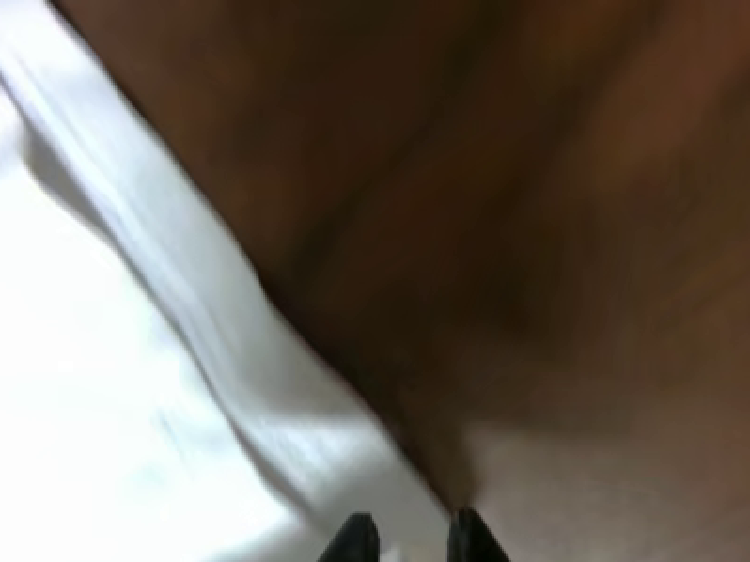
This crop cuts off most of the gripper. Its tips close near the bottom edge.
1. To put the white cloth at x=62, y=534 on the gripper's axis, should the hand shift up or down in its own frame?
down
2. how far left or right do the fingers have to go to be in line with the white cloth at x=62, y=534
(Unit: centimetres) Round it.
8 cm to the left
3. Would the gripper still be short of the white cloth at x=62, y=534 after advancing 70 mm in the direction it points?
no
